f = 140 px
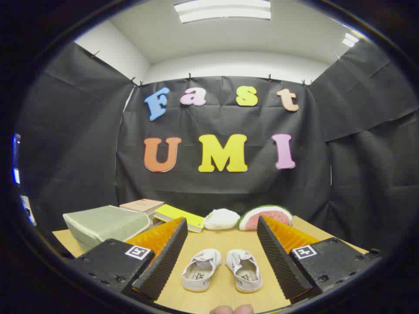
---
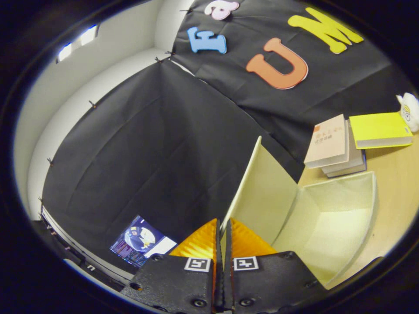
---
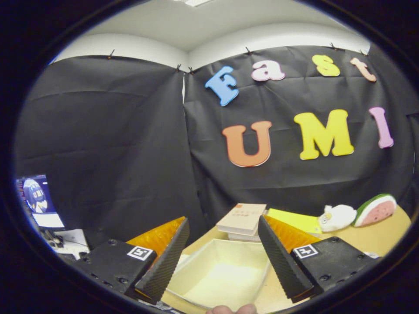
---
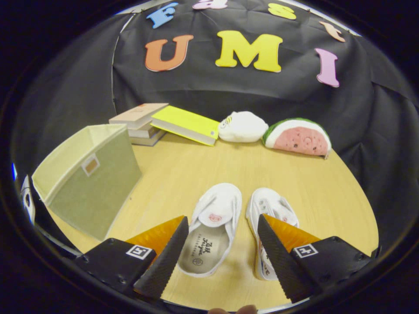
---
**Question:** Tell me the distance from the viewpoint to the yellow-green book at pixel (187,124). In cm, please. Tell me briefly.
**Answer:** 51.4cm.

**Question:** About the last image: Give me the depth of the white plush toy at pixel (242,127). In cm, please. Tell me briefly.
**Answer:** Its depth is about 49.5cm.

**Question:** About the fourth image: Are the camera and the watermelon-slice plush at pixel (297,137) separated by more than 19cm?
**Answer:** yep

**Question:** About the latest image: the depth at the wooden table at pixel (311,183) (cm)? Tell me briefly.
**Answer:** It's roughly 32.4cm from the lens.

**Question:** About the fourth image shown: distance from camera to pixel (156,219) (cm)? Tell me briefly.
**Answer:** Approximately 25.6cm.

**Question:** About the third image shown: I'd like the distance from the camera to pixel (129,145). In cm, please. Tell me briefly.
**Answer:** Around 73.1cm.

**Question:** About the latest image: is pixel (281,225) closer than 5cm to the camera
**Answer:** nope

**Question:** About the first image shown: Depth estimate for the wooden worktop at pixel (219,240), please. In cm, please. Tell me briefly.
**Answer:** Depth: 50.6cm.

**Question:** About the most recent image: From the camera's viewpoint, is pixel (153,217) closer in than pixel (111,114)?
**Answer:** yep

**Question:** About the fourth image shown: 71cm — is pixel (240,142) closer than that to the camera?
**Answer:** yep

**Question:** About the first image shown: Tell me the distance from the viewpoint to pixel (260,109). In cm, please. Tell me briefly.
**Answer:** It's 103.1cm away.

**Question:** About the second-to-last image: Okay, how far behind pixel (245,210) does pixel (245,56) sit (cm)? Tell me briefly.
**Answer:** Close to 17.5cm.

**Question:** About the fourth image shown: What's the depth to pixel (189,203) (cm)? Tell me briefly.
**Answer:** Maybe 29.5cm.

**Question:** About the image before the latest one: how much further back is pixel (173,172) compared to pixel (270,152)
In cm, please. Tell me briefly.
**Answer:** 16.4cm farther.

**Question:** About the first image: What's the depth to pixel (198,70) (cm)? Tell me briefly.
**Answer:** Pixel (198,70) sits about 131.4cm away.

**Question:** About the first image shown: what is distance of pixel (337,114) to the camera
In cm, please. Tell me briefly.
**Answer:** Estimated at 65.9cm.

